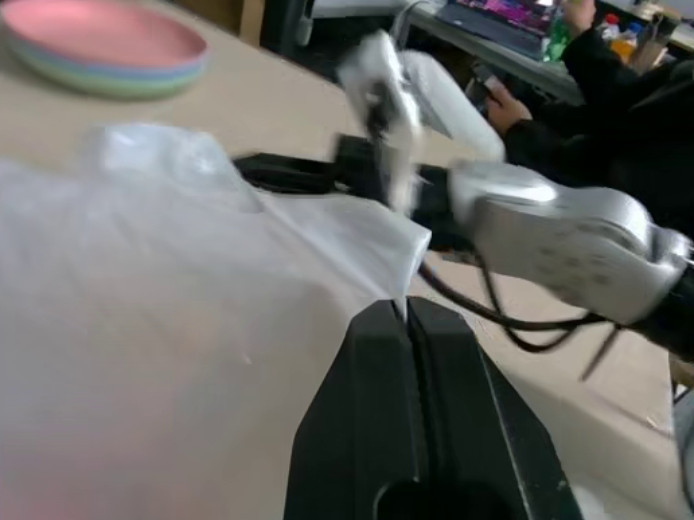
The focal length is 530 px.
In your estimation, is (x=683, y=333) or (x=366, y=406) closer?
(x=366, y=406)

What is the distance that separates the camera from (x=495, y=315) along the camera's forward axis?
1.120 ft

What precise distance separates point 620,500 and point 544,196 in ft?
0.591

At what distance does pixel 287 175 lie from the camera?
274 millimetres

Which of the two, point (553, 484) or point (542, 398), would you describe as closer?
point (553, 484)

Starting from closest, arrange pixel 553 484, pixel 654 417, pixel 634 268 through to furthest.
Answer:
pixel 553 484 → pixel 634 268 → pixel 654 417

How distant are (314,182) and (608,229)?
144mm

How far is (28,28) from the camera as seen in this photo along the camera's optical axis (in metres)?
0.486

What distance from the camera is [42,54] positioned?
458 millimetres

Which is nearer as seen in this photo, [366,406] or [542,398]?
[366,406]

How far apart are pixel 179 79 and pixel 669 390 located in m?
0.498

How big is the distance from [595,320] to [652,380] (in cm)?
13.9

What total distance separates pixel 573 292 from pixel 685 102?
0.802m

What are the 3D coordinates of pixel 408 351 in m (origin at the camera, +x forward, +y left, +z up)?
(0.075, -0.009, -0.013)

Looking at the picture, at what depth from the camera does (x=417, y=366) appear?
7.3cm

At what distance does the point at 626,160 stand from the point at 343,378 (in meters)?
0.980

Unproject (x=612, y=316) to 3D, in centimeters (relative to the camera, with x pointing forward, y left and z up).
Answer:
(27.8, -14.0, -3.0)

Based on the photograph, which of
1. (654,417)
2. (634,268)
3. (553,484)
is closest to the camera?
(553,484)

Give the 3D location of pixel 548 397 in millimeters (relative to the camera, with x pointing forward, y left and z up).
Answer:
(344, -131, -90)

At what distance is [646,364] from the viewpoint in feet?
1.322

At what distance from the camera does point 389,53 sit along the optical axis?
0.839 ft

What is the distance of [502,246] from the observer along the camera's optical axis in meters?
0.280

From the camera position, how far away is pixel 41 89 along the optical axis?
44.8cm
